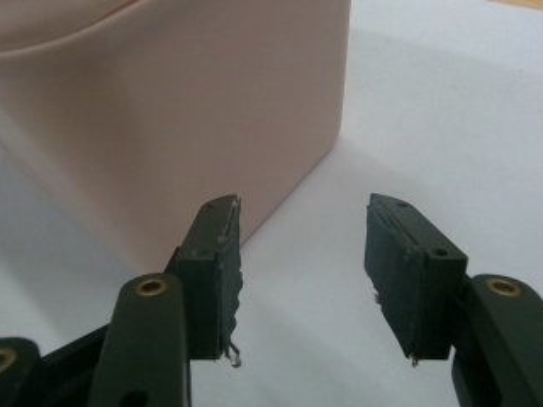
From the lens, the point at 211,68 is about 12 cm away.
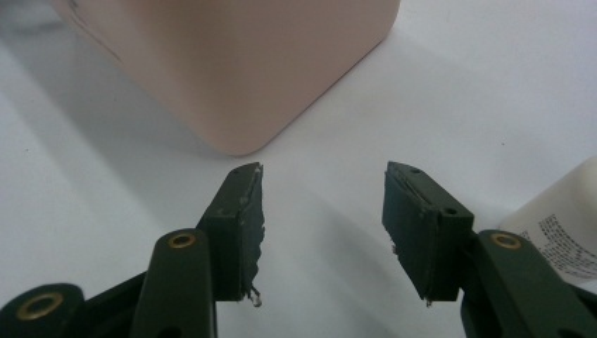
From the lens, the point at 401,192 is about 9 cm away.
